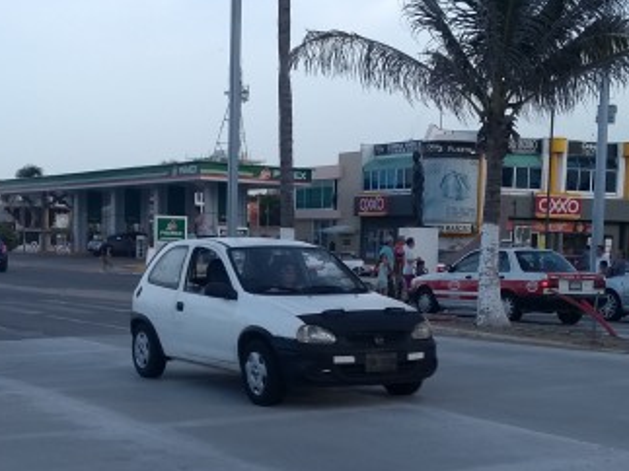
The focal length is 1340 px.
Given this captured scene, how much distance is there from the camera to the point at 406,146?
66.5m

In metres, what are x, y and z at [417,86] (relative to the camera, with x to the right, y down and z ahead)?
(1.80, -2.58, 23.74)

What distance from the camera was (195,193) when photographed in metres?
77.6

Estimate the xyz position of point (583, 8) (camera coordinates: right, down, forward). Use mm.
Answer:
(4373, -3667, 22262)

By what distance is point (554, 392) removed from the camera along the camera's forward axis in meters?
14.3

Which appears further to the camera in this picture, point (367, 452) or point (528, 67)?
point (528, 67)

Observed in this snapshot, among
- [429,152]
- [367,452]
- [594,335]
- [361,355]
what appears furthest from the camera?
[429,152]

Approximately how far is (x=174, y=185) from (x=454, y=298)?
5380 centimetres

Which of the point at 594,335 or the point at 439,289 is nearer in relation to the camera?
the point at 594,335

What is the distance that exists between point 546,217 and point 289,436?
2083 inches

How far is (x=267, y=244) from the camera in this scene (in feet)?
47.6

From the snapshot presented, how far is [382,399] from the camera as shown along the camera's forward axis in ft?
44.5

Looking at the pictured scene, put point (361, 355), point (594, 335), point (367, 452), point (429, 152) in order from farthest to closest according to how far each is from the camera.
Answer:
point (429, 152), point (594, 335), point (361, 355), point (367, 452)

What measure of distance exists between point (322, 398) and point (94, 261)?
59.9 meters

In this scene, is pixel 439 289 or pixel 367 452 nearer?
pixel 367 452

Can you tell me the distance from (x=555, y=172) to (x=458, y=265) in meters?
43.5

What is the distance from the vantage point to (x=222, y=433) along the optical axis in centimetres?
1156

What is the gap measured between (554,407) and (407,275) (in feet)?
56.3

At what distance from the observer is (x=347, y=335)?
12715 millimetres

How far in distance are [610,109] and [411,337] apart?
20885 millimetres

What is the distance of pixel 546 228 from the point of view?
66155 millimetres

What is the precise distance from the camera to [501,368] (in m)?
16.7

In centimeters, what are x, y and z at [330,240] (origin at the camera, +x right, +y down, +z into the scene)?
(82, 28, 7052)
